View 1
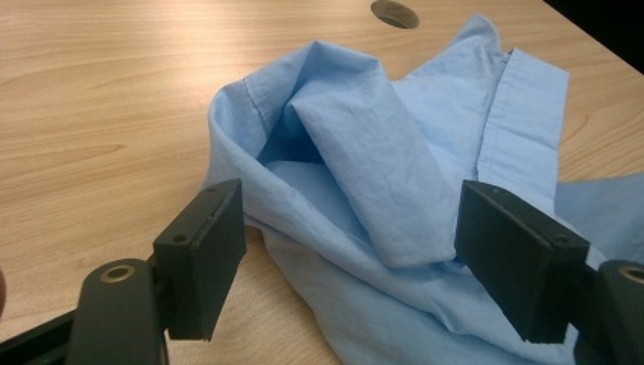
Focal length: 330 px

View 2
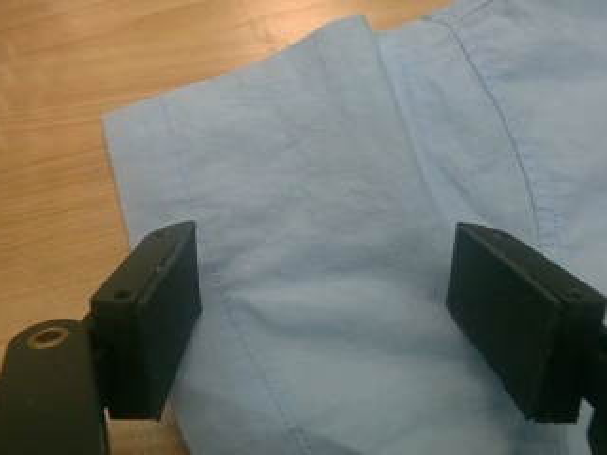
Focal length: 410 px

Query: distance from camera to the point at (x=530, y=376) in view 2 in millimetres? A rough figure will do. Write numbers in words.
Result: Seventy-one millimetres.
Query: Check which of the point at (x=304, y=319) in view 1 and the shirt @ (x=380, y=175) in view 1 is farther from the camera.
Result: The point at (x=304, y=319) in view 1.
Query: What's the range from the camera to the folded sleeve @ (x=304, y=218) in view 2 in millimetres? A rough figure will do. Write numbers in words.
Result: One hundred two millimetres.
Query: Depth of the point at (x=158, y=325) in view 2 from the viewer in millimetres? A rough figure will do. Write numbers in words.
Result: Seventy millimetres.
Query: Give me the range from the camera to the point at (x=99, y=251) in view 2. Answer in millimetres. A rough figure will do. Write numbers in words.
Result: One hundred thirteen millimetres.
